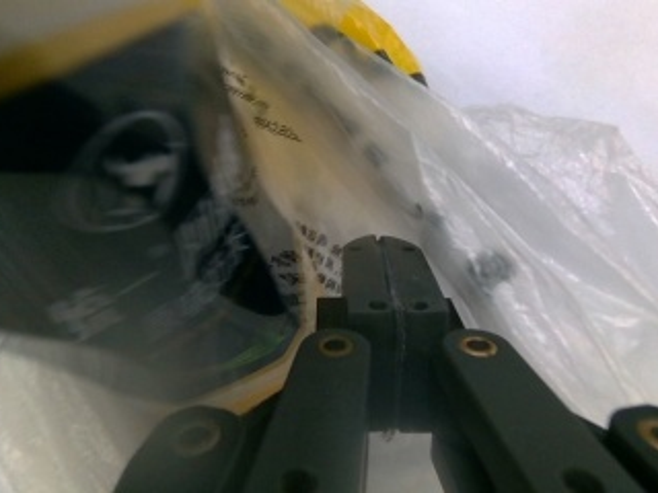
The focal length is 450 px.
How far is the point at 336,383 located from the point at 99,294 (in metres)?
0.102

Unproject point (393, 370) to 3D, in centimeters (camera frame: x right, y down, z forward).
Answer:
(1.2, 2.2, 7.9)

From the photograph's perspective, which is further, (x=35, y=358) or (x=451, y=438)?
(x=35, y=358)

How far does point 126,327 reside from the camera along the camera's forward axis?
0.433 ft

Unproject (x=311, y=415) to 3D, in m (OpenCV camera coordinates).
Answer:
(-0.002, 0.021, 0.057)

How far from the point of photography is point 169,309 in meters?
0.137

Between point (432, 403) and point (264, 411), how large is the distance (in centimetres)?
3.1

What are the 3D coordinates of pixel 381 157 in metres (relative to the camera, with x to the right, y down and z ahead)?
(0.019, -0.033, 0.163)

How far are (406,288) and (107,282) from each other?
98 mm

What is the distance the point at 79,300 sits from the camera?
134mm

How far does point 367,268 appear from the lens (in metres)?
0.096

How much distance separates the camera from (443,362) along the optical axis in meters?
0.070

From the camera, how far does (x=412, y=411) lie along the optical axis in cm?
7.9

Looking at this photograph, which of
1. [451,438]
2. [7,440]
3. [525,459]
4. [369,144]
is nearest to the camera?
[525,459]

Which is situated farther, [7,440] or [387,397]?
[7,440]

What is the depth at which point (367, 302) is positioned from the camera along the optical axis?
8.3cm

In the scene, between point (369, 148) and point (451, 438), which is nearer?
point (451, 438)

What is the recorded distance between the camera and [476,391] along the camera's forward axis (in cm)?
6.0

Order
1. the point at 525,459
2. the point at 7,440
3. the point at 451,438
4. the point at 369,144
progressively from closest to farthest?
the point at 525,459, the point at 451,438, the point at 7,440, the point at 369,144

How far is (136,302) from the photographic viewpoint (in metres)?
0.136

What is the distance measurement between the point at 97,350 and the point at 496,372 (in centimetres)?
11.0

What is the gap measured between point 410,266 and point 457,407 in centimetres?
3.8
